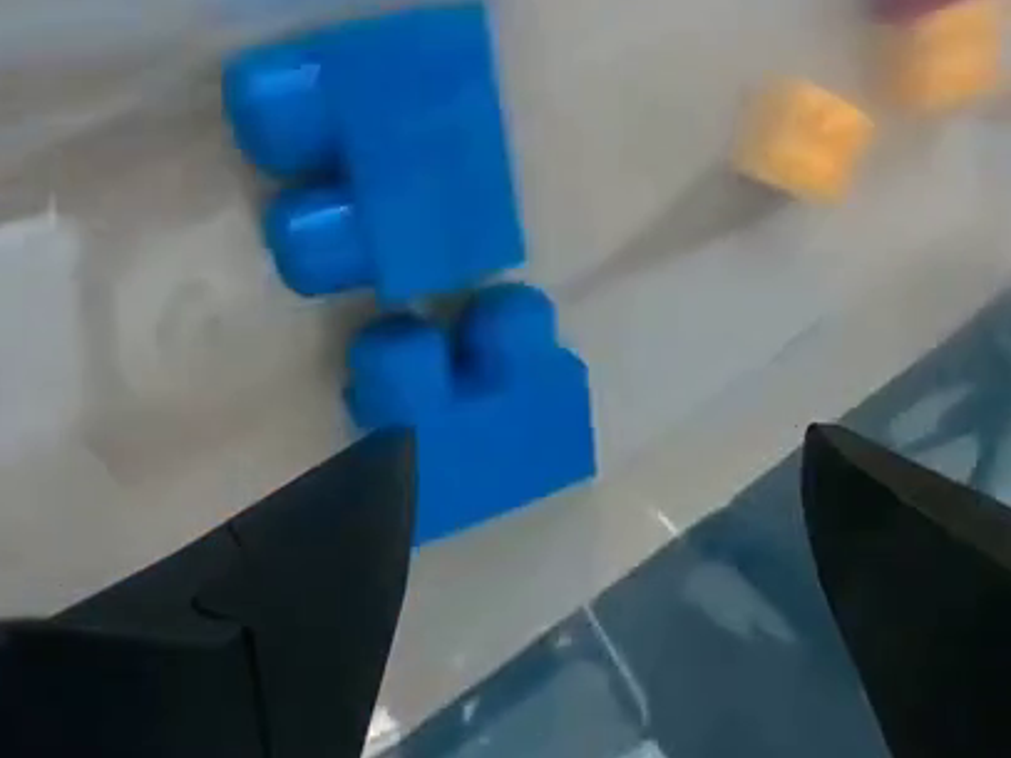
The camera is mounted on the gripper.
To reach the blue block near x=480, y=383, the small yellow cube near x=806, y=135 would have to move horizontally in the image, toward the left.
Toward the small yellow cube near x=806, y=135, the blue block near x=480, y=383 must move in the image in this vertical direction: up.
